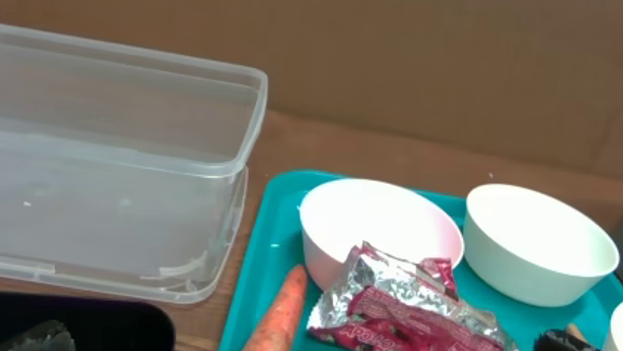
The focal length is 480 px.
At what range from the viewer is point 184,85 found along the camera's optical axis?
41.6 centimetres

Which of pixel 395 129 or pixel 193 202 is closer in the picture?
pixel 193 202

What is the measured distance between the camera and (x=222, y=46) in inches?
23.42

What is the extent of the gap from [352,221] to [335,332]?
0.414 ft

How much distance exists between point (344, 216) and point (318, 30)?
0.281 metres

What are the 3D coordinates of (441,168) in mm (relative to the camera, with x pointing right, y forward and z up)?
(152, 564, 8)

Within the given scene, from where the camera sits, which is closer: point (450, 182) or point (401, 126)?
point (450, 182)

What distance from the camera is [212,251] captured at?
12.28 inches

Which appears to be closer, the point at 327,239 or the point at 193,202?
the point at 193,202

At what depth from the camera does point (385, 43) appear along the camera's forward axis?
57.2 cm

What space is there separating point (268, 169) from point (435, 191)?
0.583 ft

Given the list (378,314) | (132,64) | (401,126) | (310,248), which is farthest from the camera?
(401,126)

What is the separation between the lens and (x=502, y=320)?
0.350 m

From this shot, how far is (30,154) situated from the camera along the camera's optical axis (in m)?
0.264

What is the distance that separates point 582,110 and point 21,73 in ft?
2.011

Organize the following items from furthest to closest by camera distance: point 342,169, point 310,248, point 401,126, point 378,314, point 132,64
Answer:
point 401,126 → point 342,169 → point 132,64 → point 310,248 → point 378,314

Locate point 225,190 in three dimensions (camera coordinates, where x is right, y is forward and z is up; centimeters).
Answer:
(-5.0, 27.7, -0.9)

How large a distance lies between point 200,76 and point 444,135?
340 mm

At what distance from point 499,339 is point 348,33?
0.399 metres

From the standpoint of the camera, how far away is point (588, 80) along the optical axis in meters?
0.570

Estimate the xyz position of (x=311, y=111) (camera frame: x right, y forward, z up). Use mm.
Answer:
(0, 623, 82)

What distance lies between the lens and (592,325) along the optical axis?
1.196ft

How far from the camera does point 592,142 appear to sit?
60.7 centimetres
